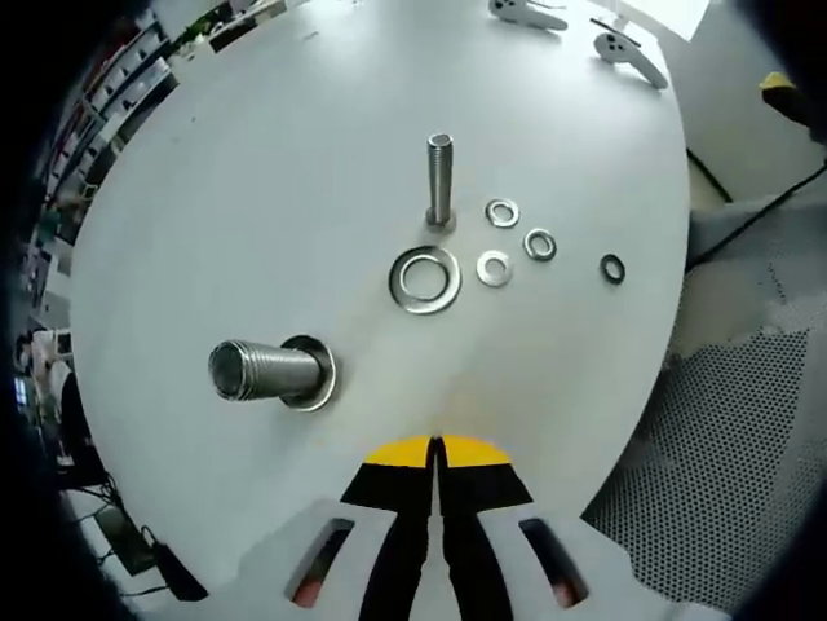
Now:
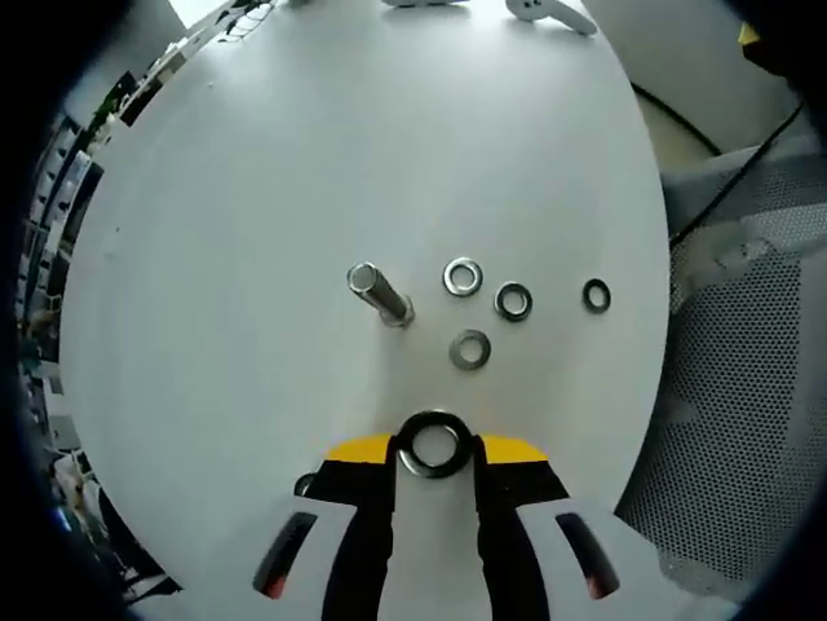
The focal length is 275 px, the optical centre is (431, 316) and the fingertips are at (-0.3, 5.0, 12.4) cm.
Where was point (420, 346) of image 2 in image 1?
[451, 252]
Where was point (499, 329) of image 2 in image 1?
[522, 262]
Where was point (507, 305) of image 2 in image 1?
[534, 245]
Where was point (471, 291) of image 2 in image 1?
[506, 226]
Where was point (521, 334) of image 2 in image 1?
[540, 274]
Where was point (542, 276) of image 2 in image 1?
[569, 235]
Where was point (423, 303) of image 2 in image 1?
[464, 220]
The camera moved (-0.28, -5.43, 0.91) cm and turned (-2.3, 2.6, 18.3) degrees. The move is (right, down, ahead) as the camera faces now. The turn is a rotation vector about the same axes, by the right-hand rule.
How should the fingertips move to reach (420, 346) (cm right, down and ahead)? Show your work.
In image 1: (451, 252)
Lens distortion: small
Without the rotation = (451, 252) rotated by (2.3, -2.6, -18.3) degrees = (416, 239)
Parallax in y = 239 - 346 = -107 px
Pixels from centre = 239 - 316 = -77 px
Depth = (focal length * move down - pixels from centre * move ahead) / parallax = (275 * (-5.43) - (-77) * 0.91) / (-107) = (-1493.25 - (-70.07)) / (-107) = -1423.18 / (-107) = 13.3 cm
Right of the camera = (x - centre x) * depth / focal length = (420 - 431) * 13.3 / 275 = -0.5 cm
Down from the camera = (y - centre y) * depth / focal length = (346 - 316) * 13.3 / 275 = 1.5 cm
From the fingertips = (right, down, depth) - fingertips = (-0.5, 1.5, 13.3) - (-0.3, 5.0, 12.4) = (-0.2, -3.5, 0.9) cm
Is that point where the fingertips would close? no
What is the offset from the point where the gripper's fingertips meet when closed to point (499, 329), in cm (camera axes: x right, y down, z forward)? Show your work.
In image 1: (522, 262)
Lens distortion: small
Without the rotation = (522, 262) rotated by (2.3, -2.6, -18.3) degrees = (486, 227)
Parallax in y = 227 - 329 = -102 px
Pixels from centre = 227 - 316 = -89 px
Depth = (focal length * move down - pixels from centre * move ahead) / parallax = (275 * (-5.43) - (-89) * 0.91) / (-102) = (-1493.25 - (-80.99)) / (-102) = -1412.26 / (-102) = 13.8 cm
Right of the camera = (x - centre x) * depth / focal length = (499 - 431) * 13.8 / 275 = 3.4 cm
Down from the camera = (y - centre y) * depth / focal length = (329 - 316) * 13.8 / 275 = 0.7 cm
From the fingertips = (right, down, depth) - fingertips = (3.4, 0.7, 13.8) - (-0.3, 5.0, 12.4) = (3.7, -4.3, 1.4) cm
Is that point where the fingertips would close? no
